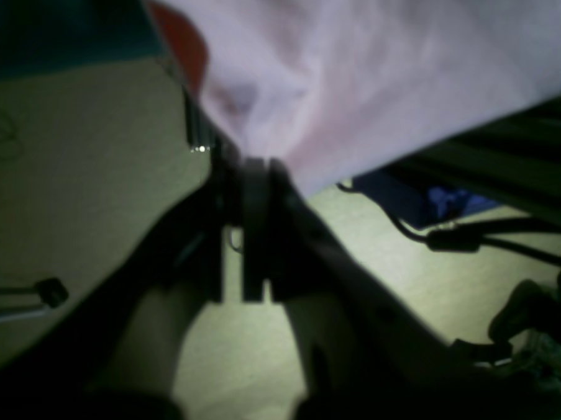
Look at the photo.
Distance of the point at (17, 25) from the lens?
A: 110 mm B: 12 mm C: 53 mm D: 26 mm
Answer: A
Checking: how far is the point at (212, 315) from my camera right now?
A: 4595 mm B: 1110 mm C: 546 mm D: 2259 mm
Answer: B
Could you estimate how far the point at (27, 327) is from the camera?
A: 876 mm B: 1368 mm
Answer: A
depth of the point at (33, 298)
A: 7495 mm B: 1777 mm C: 3649 mm D: 865 mm
Answer: D
Estimate depth: the point at (95, 144).
A: 413 mm B: 219 mm C: 778 mm
Answer: C
Distance of the point at (413, 250) from the lens?
A: 1870 mm B: 1275 mm C: 2742 mm D: 870 mm
Answer: B
Estimate the distance that separates the point at (421, 289) and the point at (17, 25).
A: 1025 mm B: 1461 mm
Answer: B
